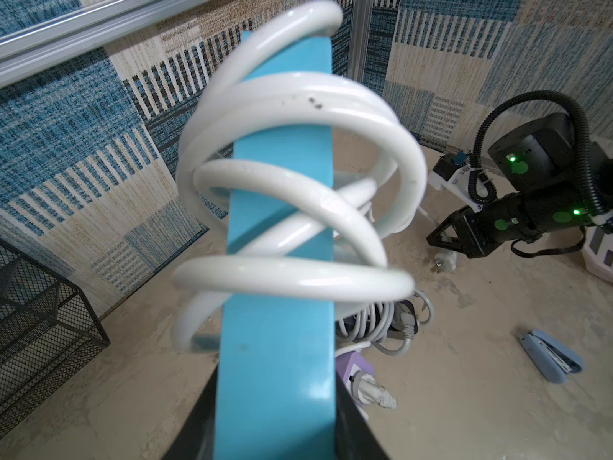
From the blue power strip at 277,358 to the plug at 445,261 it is 485 millimetres.
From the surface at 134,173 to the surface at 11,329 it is 261 millimetres.
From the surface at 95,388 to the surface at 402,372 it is 476 millimetres.
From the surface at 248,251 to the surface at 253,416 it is 37 millimetres.
